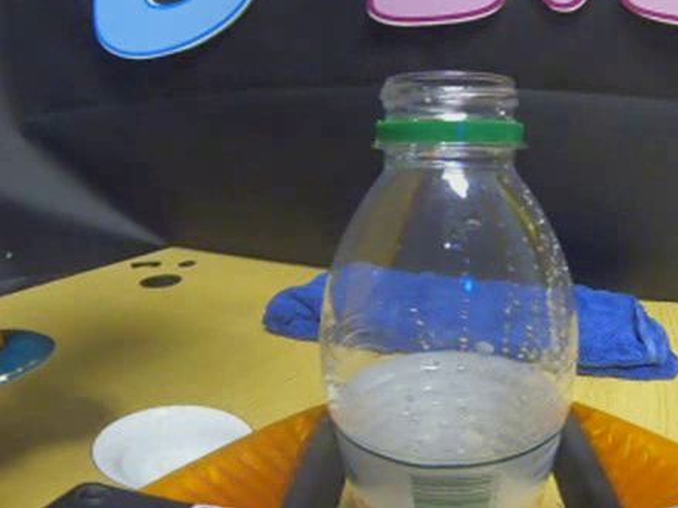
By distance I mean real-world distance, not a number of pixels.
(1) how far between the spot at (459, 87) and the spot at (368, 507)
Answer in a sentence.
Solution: In the real scene, the spot at (459, 87) and the spot at (368, 507) are separated by 127 mm, point to point.
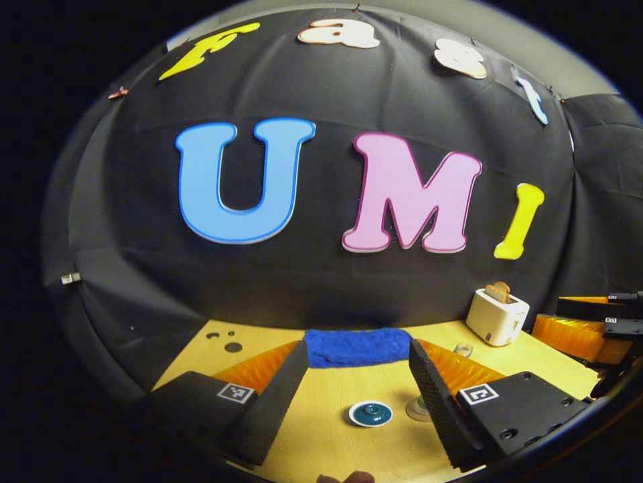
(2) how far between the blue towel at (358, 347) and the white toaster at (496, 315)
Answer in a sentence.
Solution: In the real scene, the blue towel at (358, 347) and the white toaster at (496, 315) are separated by 441 mm, point to point.
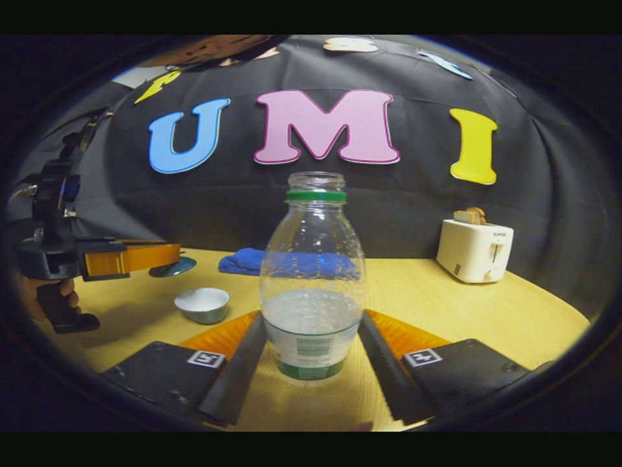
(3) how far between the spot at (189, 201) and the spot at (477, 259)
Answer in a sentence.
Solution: In the real scene, the spot at (189, 201) and the spot at (477, 259) are separated by 843 mm, point to point.
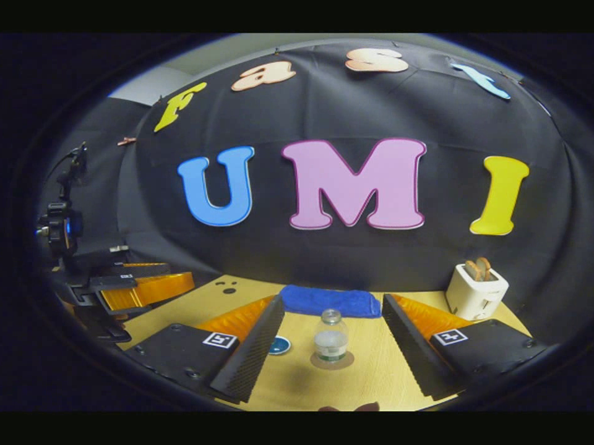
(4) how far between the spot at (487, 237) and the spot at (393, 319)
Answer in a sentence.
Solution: In the real scene, the spot at (487, 237) and the spot at (393, 319) are separated by 661 mm, point to point.
